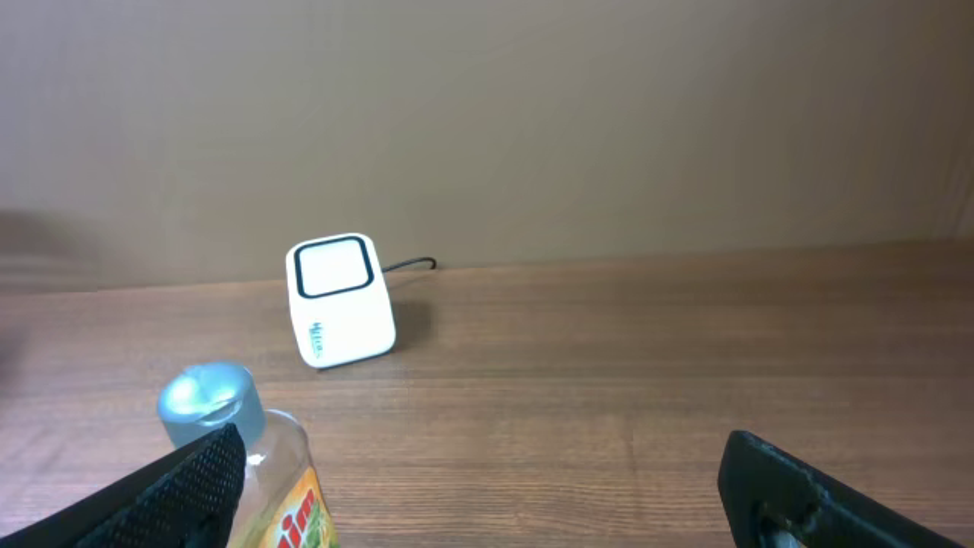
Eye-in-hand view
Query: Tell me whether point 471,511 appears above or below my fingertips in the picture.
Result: Below.
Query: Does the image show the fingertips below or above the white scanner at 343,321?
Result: Below.
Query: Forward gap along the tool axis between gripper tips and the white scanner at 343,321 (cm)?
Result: About 31.8 cm.
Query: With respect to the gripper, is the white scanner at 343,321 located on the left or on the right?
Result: Left.
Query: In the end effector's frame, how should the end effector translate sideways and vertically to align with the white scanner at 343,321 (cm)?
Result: Left by 12.9 cm, down by 15.6 cm.
